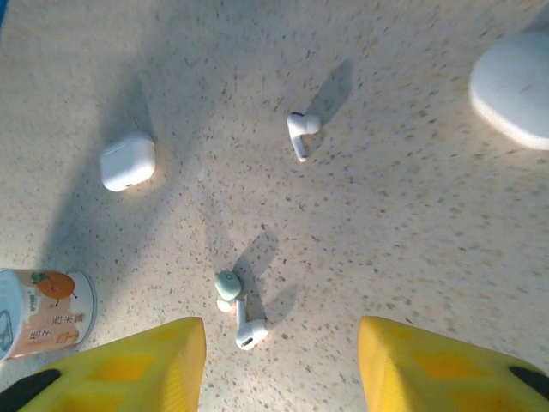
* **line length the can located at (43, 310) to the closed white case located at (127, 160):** 14 cm
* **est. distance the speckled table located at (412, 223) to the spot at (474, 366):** 13 cm
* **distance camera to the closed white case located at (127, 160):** 29 cm
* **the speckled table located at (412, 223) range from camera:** 19 cm
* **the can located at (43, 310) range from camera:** 27 cm
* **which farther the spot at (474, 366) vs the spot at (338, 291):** the spot at (338, 291)
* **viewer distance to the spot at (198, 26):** 30 cm
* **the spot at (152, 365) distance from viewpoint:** 7 cm
